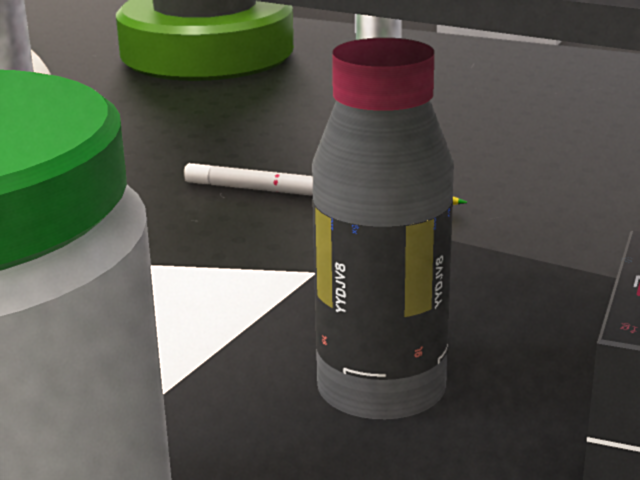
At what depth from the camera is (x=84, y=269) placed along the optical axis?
0.585 ft

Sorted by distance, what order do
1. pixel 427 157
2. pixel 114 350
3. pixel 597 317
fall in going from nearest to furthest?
pixel 114 350 → pixel 427 157 → pixel 597 317

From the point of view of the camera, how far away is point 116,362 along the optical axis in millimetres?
188

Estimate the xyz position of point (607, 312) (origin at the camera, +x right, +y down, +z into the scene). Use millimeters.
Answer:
(71, 18, 276)

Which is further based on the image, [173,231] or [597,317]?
[173,231]

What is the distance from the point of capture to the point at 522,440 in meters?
0.348

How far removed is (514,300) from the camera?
428 mm

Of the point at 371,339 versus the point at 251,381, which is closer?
the point at 371,339

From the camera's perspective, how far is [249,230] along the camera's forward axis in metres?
0.506

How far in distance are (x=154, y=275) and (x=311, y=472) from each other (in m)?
0.158

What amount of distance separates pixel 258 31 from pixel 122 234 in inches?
20.86

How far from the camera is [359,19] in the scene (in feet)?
1.467

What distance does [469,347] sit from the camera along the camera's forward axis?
1.304 ft

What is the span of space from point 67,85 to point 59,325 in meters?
0.051

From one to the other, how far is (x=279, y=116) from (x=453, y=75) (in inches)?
5.06

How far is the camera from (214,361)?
0.392 meters

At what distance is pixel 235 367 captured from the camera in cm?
38.9

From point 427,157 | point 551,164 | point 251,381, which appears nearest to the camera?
point 427,157

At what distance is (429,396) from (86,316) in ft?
0.659

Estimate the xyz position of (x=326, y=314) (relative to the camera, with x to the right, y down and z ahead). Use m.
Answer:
(0.002, 0.023, 0.353)

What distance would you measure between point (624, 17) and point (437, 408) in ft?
0.640

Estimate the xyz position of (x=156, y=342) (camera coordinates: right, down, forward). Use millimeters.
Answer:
(-30, 19, 207)
